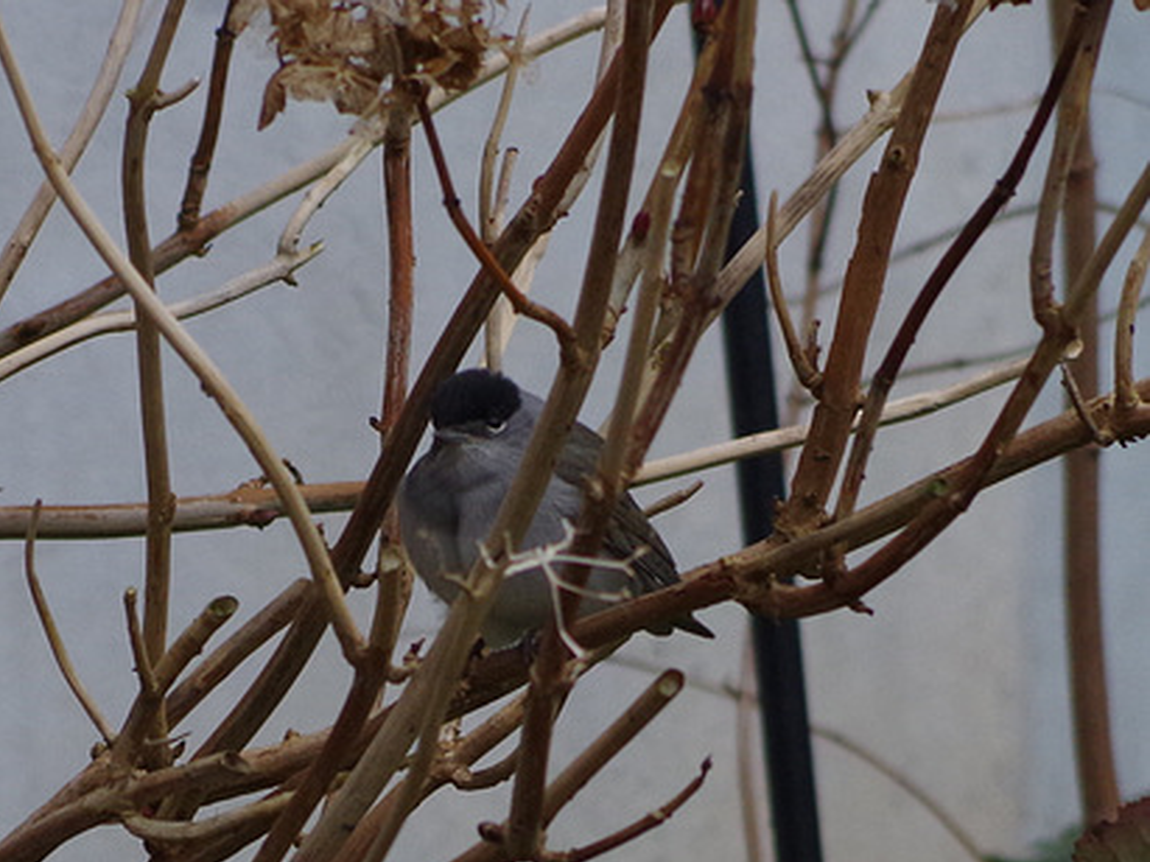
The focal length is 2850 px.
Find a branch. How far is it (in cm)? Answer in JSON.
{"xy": [57, 636], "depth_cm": 75.8}
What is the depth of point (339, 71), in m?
0.610
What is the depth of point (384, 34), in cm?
60.5
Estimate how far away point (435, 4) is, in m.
0.610
